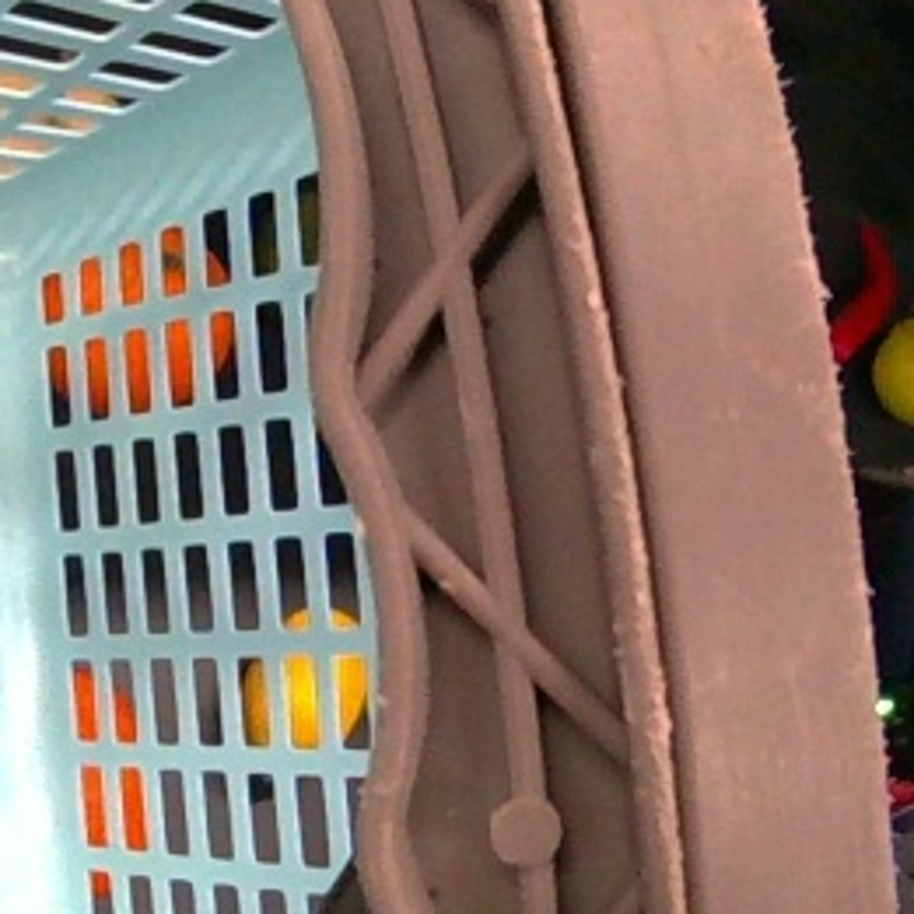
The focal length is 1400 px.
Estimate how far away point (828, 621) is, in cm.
7.1
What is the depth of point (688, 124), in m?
0.072
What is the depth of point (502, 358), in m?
0.074
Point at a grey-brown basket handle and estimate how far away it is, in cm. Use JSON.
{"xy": [579, 421], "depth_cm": 7.1}
